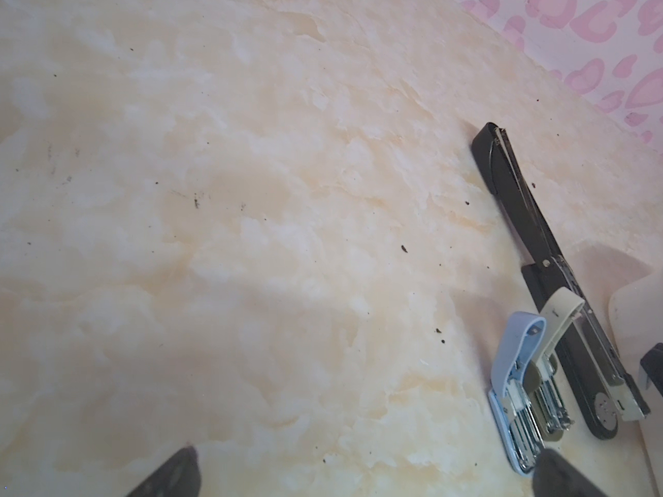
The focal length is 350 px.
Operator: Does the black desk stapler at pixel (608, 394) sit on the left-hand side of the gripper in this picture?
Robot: no
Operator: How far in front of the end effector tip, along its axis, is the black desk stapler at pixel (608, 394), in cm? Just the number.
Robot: 14.7
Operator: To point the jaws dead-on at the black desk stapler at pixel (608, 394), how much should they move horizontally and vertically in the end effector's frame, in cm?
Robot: 20.4 to the right, 12.5 down
